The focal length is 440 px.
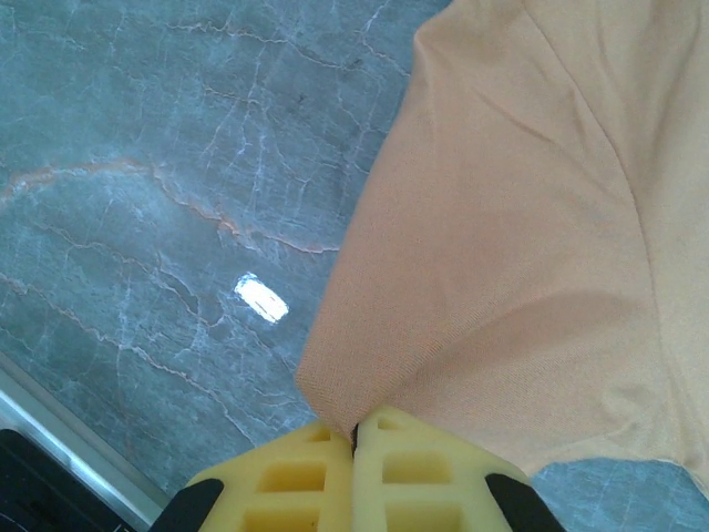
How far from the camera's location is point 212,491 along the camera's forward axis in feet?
0.20

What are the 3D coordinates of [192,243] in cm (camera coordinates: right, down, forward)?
(-6.5, -1.0, 18.0)

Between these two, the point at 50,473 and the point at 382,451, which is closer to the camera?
the point at 382,451

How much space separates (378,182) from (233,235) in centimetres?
6.3

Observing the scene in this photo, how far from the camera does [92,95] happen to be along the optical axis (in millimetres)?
175

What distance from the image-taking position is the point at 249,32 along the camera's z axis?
16.1cm

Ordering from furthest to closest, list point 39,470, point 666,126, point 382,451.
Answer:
point 39,470
point 666,126
point 382,451

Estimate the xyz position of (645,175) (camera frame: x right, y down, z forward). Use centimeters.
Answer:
(10.1, -3.1, 14.7)

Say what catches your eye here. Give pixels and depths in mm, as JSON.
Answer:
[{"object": "orange t-shirt", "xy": [521, 222], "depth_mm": 153}]

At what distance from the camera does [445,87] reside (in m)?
0.15

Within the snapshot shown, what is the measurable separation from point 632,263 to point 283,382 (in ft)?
0.46

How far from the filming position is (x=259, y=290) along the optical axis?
0.18 meters

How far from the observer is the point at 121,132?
0.577ft

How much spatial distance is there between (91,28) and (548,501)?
264mm

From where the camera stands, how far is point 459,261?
0.15 metres

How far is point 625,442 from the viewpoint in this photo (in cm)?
15.9

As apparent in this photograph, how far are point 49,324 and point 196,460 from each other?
9.2 cm

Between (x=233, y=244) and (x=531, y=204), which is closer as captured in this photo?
(x=531, y=204)
